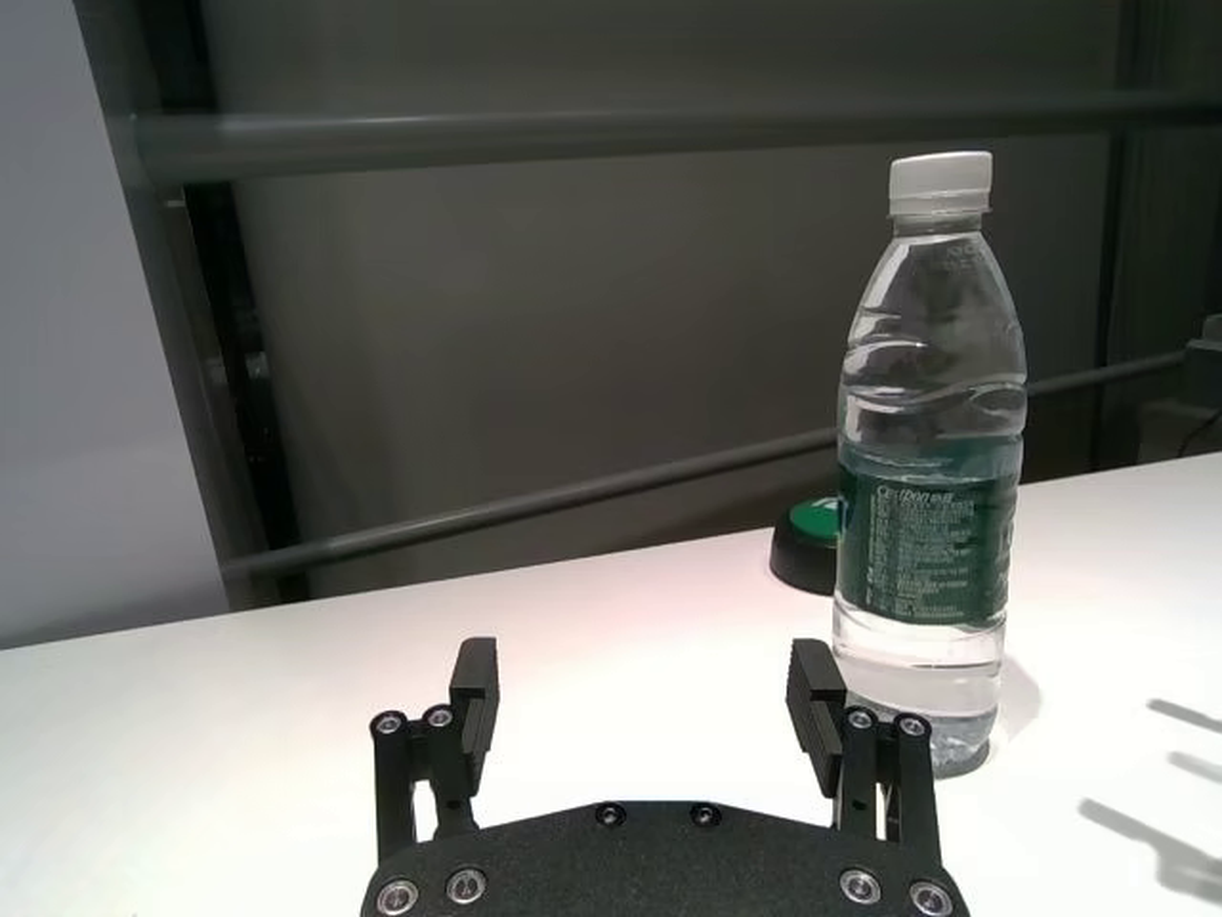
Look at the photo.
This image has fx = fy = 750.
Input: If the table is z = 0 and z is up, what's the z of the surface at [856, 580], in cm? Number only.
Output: 7.9
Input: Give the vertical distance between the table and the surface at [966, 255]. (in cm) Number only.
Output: 19.3
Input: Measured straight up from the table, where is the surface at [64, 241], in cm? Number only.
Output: 22.9
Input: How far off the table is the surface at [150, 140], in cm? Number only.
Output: 30.0
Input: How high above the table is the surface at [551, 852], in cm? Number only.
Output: 13.1
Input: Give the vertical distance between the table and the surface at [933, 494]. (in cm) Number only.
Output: 11.8
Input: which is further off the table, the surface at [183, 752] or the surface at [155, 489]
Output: surface at [155, 489]
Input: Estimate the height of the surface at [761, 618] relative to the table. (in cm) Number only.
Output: 0.0
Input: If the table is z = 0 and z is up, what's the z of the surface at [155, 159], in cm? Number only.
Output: 28.7
